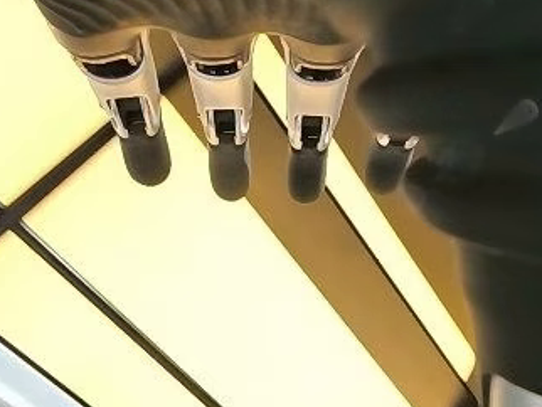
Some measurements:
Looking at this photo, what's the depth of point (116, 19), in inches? The depth is 3.7 inches.
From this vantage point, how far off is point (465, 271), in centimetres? Somewhere near 7.3 centimetres.
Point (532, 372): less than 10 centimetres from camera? Yes
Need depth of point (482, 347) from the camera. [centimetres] Close to 7.6 centimetres.
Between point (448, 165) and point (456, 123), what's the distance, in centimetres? Around 0.5 centimetres, point to point.
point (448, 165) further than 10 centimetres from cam No
